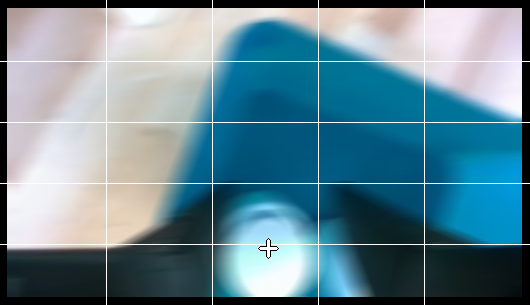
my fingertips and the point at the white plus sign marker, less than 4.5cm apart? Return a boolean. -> True
